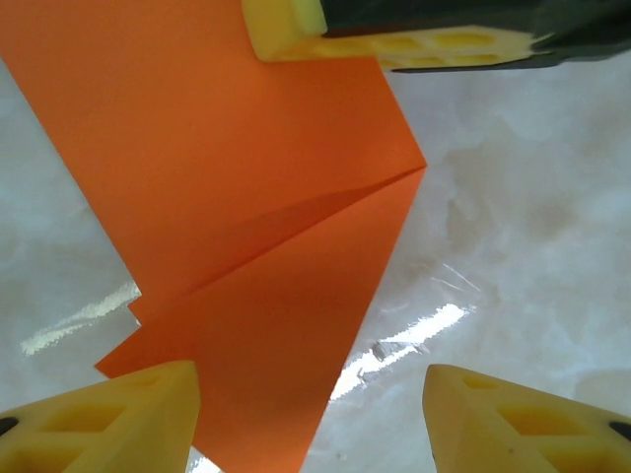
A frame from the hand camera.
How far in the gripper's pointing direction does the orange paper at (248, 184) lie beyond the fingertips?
Approximately 3.3cm.

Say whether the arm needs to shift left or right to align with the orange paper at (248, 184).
Easy: left.

